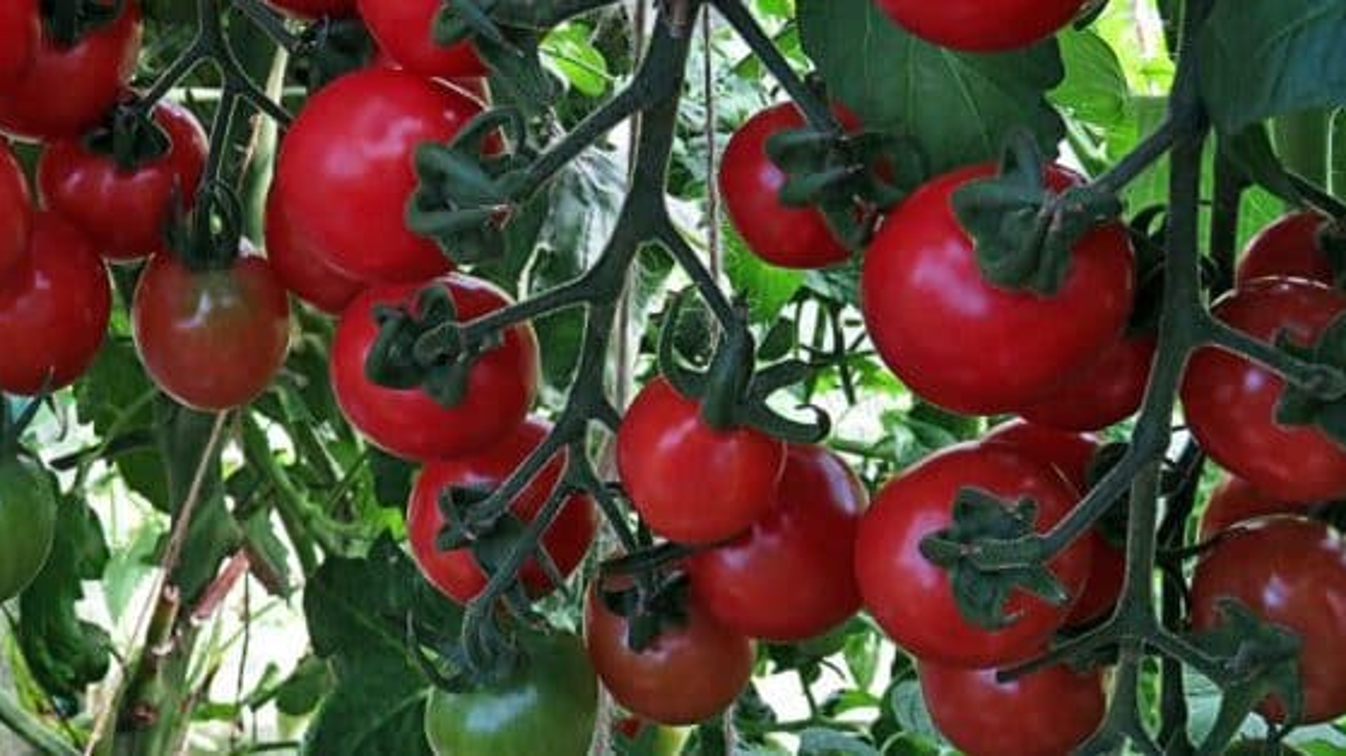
- Is the dark red tomato at (981, 316) in front of the spot at (193, 364), as seen from the camera? True or false?
- true
- At what distance from the camera does the spot at (415, 432) appear?
- 18.5 inches
- what's the real distance the dark red tomato at (981, 316) to the spot at (1091, 239)
- 0.7 inches
